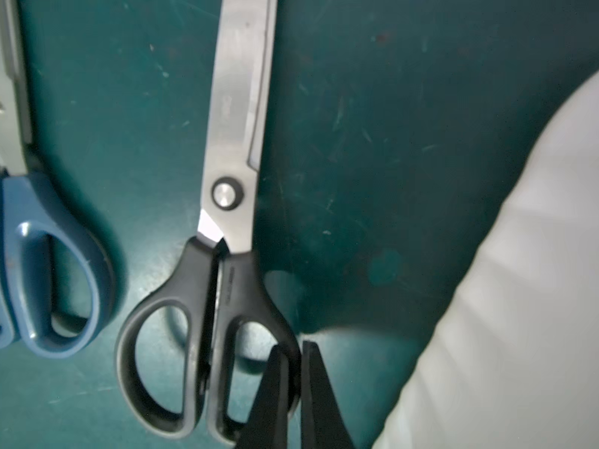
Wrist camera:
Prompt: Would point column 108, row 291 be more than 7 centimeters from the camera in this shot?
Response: Yes

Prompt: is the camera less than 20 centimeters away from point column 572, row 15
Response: Yes

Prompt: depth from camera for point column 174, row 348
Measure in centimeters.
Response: 10.7 centimeters, roughly.

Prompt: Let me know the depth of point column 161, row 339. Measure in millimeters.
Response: Roughly 106 millimeters from the viewpoint.

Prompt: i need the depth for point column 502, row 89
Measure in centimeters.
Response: Its depth is about 8.5 centimeters.

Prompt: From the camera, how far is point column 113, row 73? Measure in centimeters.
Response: Approximately 8.0 centimeters.

